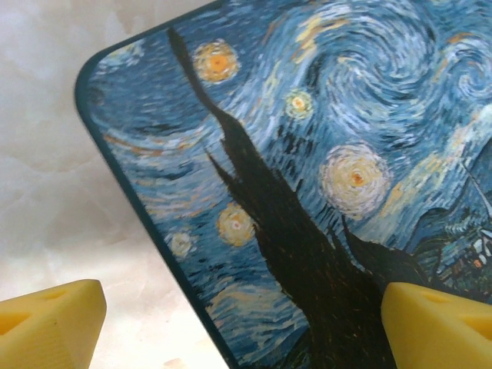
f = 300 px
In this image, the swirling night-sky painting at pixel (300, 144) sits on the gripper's right.
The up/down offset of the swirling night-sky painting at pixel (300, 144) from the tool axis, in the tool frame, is 1.7 inches up.
